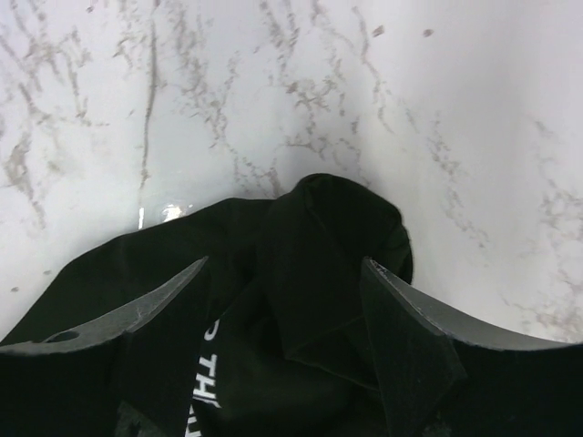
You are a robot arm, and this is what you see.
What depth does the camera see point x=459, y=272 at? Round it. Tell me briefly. Looks like 8 in.
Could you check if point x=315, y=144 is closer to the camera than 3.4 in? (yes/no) No
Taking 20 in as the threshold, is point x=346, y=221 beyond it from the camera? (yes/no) No
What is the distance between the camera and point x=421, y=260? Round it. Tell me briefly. I'd say 8 in.
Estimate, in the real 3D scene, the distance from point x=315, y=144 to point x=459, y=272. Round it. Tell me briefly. roughly 4 in
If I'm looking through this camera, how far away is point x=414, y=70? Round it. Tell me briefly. About 8 in.
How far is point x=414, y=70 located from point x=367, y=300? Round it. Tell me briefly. About 5 in apart.
